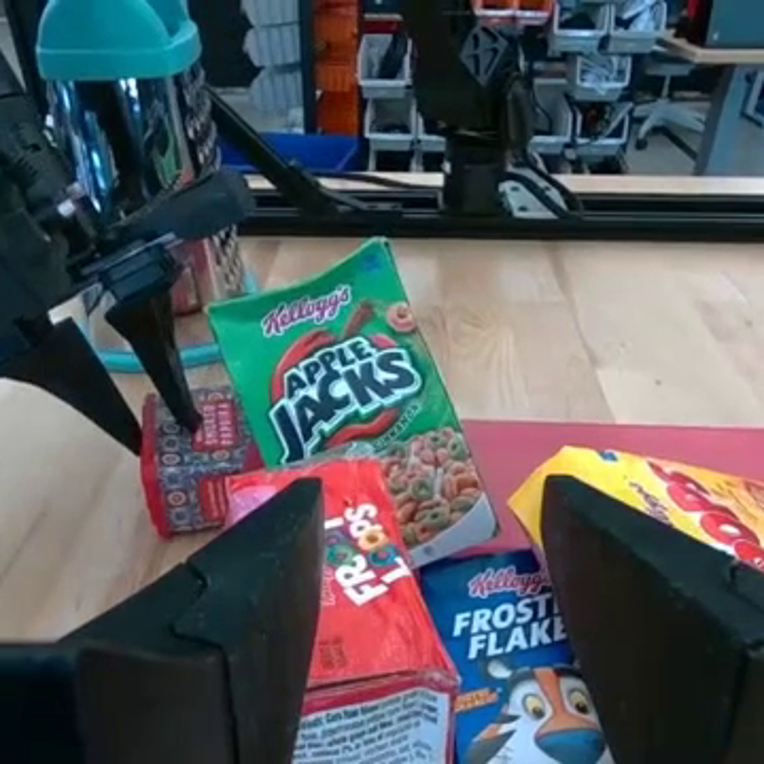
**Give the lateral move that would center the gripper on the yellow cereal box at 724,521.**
11.5 centimetres to the right.

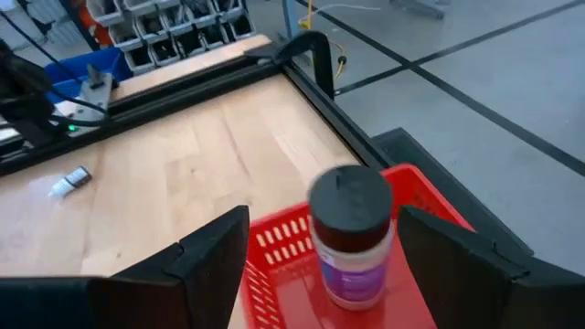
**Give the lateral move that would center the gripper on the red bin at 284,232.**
1.8 centimetres to the left.

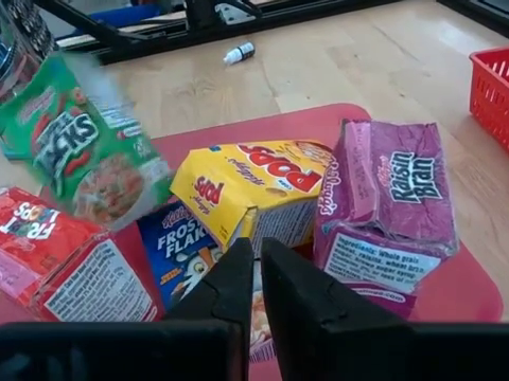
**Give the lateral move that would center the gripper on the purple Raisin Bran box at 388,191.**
5.4 centimetres to the right.

